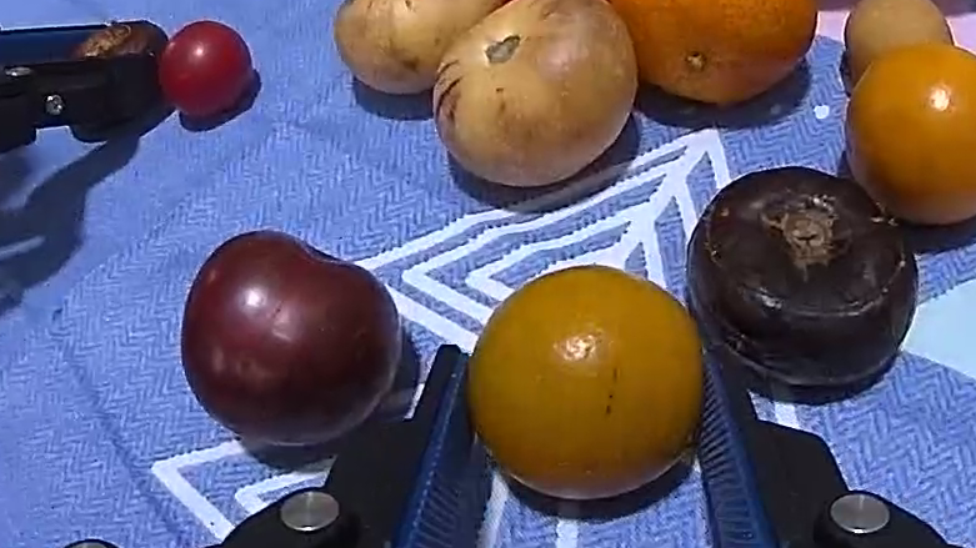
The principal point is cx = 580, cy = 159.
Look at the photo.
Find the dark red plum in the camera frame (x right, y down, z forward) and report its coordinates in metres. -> (-0.048, 0.027, 0.117)
